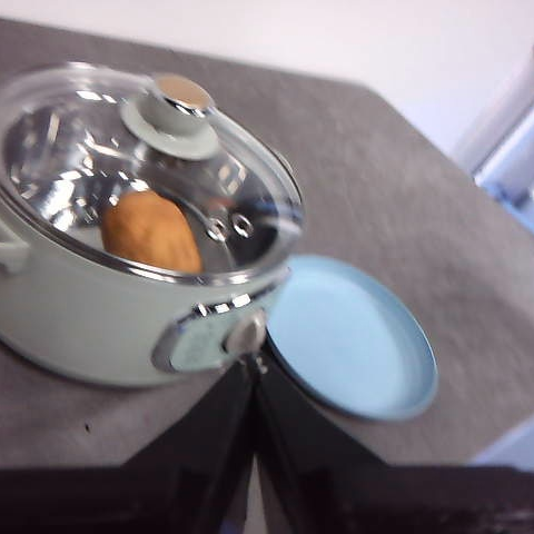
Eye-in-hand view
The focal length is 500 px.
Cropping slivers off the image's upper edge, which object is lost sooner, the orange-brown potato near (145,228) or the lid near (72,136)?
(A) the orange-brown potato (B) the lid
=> B
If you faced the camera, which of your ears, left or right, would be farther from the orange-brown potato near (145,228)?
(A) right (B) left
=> B
